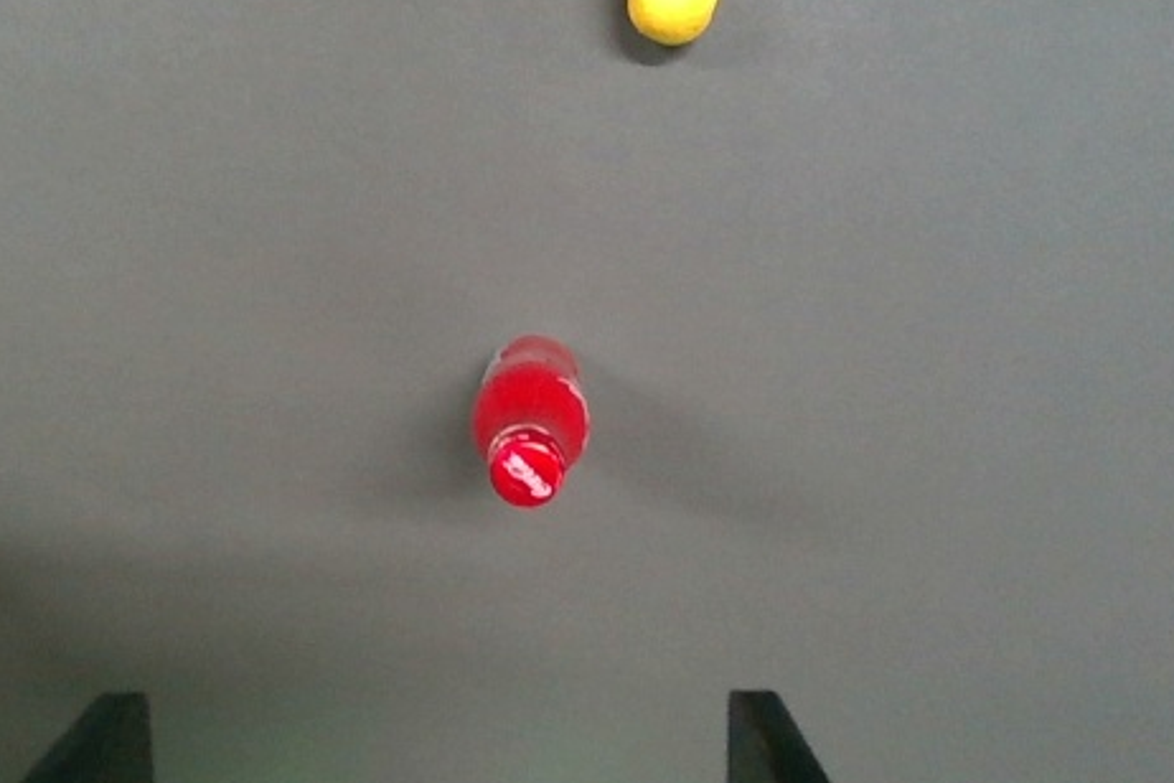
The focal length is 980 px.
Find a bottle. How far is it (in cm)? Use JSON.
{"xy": [532, 418], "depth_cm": 39.3}
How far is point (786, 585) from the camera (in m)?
0.564
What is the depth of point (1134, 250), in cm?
52.5
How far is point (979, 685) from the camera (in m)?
0.572
